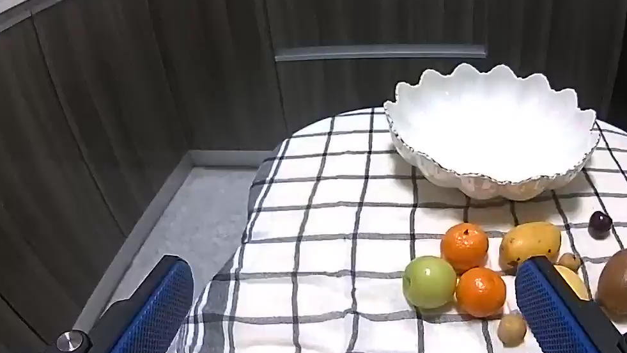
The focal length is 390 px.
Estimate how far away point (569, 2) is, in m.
0.89
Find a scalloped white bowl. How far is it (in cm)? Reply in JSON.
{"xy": [484, 135], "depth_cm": 55.4}
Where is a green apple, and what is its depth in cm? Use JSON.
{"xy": [427, 282], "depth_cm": 31.5}
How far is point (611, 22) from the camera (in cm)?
89.1
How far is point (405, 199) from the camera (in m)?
0.46
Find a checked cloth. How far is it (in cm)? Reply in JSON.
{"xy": [307, 343], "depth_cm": 31.1}
